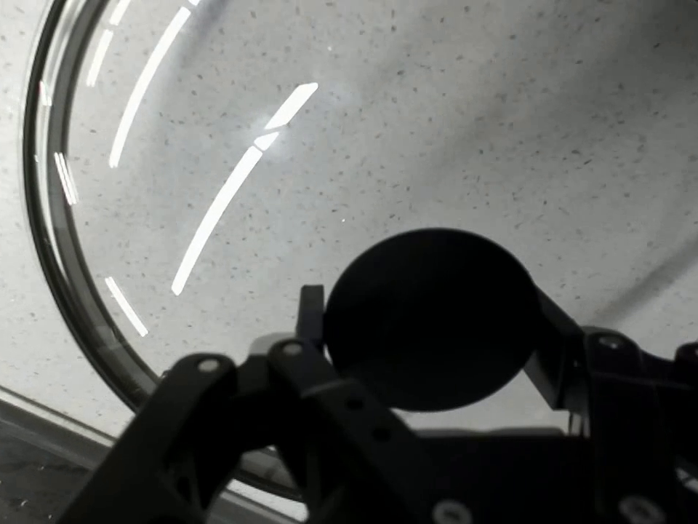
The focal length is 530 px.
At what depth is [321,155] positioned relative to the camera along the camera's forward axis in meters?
0.276

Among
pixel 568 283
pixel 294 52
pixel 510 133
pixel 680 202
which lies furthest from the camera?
pixel 568 283

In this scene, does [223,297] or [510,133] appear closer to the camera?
[510,133]

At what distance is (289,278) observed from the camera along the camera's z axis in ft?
1.036

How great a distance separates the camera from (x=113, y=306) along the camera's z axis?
0.323 m

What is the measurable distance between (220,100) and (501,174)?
150 millimetres

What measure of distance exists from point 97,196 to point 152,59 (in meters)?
0.084

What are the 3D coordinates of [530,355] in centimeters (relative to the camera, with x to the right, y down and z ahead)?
(4.9, 2.5, 14.6)

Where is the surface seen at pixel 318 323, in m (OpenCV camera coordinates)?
(-0.008, 0.016, 0.141)

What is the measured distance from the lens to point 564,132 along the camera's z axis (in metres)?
0.274

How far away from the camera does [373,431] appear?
0.285 feet

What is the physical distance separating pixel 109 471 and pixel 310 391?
0.036 m

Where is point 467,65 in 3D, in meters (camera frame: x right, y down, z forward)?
(0.056, -0.094, 0.255)

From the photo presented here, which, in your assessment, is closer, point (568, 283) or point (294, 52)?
point (294, 52)

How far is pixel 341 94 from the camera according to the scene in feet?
0.853

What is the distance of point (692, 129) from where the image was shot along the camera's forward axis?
276 mm

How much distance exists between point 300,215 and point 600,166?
16.0 cm

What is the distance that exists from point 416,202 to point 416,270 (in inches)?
6.10

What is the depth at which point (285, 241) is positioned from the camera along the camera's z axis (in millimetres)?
302

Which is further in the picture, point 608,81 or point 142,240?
point 142,240

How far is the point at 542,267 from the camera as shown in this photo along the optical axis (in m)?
0.317

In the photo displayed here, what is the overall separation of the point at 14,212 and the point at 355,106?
19.9 centimetres

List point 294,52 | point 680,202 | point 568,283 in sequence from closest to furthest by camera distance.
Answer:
point 294,52, point 680,202, point 568,283
